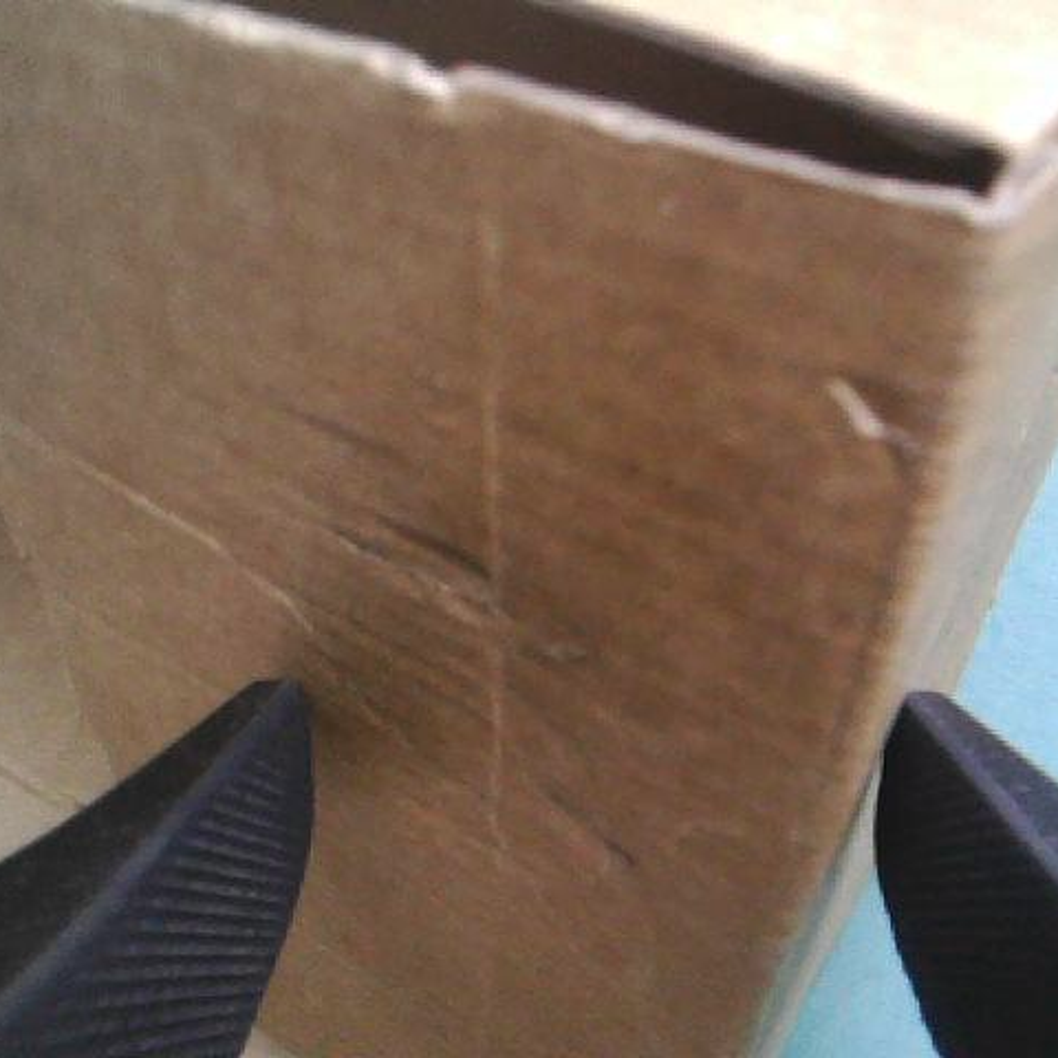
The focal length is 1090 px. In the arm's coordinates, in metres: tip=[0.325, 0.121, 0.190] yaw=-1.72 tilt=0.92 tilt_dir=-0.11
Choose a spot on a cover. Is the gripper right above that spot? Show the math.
Cover: pixel (653, 486)
Where the gripper would land: (596, 764)
Gap right in the picture ≈ 0.005 m
Gap up in the picture ≈ 0.005 m
Picture right, in the arm's axes = (cos(yaw), sin(yaw)) = (cos(-1.72), sin(-1.72)) = (-0.149, -0.989)
Picture up, in the arm's axes = (-sin(yaw), cos(yaw)) = (0.989, -0.149)
Move = gap right × picture right + gap up × picture up = 0.005 × (-0.149, -0.989) + 0.005 × (0.989, -0.149) = (0.004, -0.006) m
Goal = tip + move = (0.325, 0.121) + (0.004, -0.006) = (0.329, 0.115) m
Distance to move = √(0.004² + (-0.006)²) = 0.007 m
Lined up (within 0.02 m)? 0.007 < 0.02, so yes
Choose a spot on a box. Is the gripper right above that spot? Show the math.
Box: pixel (543, 397)
Where the gripper would land: (596, 764)
Gap right in the picture ≈ -0.003 m
Gap up in the picture ≈ 0.011 m
Picture right, in the arm's axes = (cos(yaw), sin(yaw)) = (cos(-1.72), sin(-1.72)) = (-0.149, -0.989)
Picture up, in the arm's axes = (-sin(yaw), cos(yaw)) = (0.989, -0.149)
Move = gap right × picture right + gap up × picture up = -0.003 × (-0.149, -0.989) + 0.011 × (0.989, -0.149) = (0.011, 0.001) m
Goal = tip + move = (0.325, 0.121) + (0.011, 0.001) = (0.336, 0.122) m
Distance to move = √(0.011² + 0.001²) = 0.011 m
Lined up (within 0.02 m)? 0.011 < 0.02, so yes
